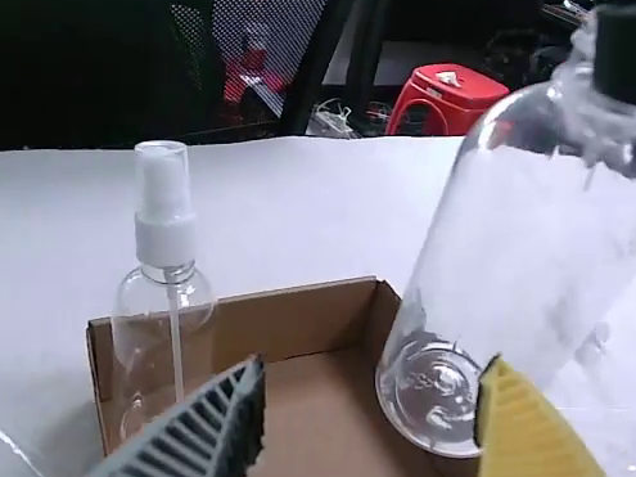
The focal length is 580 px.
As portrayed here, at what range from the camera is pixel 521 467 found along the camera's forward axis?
9.6cm

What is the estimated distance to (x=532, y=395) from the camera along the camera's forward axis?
0.115 meters

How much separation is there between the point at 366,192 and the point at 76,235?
254 millimetres

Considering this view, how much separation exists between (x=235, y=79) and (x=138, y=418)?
20.77 inches

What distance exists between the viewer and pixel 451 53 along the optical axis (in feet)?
8.767

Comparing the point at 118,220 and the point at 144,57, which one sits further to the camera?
the point at 144,57

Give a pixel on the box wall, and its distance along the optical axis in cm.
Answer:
[283,320], 32.5 cm

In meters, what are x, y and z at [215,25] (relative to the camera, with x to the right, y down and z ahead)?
(-0.115, -0.238, 0.653)

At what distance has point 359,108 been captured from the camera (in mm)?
2599

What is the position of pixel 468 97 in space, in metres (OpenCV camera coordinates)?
(0.504, -0.474, 1.967)

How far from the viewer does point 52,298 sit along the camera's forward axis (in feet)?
1.204

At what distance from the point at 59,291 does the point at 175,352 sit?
0.175 m

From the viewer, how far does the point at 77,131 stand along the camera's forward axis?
674mm

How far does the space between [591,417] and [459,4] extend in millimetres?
2542

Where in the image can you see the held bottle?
[538, 262]

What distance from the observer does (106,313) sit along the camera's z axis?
364 millimetres

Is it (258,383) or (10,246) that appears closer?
(258,383)

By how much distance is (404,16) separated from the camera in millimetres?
2549

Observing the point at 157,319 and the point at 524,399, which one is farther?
the point at 157,319
